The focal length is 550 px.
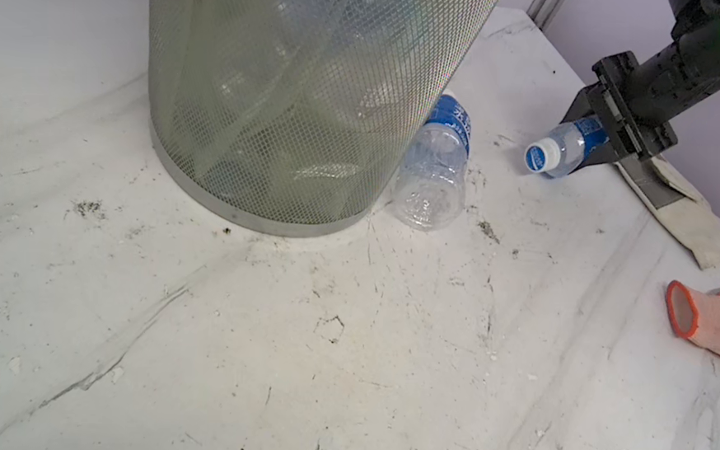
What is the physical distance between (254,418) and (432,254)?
223mm

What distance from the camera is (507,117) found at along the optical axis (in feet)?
2.299

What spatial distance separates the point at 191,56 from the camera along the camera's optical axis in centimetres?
36.9

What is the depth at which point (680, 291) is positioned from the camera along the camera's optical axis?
57.3 centimetres

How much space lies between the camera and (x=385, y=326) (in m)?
0.432

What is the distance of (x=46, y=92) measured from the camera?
0.458 m

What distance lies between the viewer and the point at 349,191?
441 millimetres

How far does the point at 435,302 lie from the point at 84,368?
0.882 feet

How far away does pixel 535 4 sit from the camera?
0.964 meters

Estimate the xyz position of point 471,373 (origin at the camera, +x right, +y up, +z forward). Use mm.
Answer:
(88, -111, 432)

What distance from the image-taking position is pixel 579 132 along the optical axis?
1.930 ft

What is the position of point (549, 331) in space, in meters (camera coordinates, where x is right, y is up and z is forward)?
(0.169, -0.091, 0.494)

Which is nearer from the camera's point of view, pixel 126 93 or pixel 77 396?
pixel 77 396

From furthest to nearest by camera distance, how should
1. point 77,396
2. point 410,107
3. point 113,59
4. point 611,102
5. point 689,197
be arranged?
point 689,197
point 611,102
point 113,59
point 410,107
point 77,396

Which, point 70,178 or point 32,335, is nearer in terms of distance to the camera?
point 32,335

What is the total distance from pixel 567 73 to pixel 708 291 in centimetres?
36.1

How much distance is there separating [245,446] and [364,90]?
0.720 ft
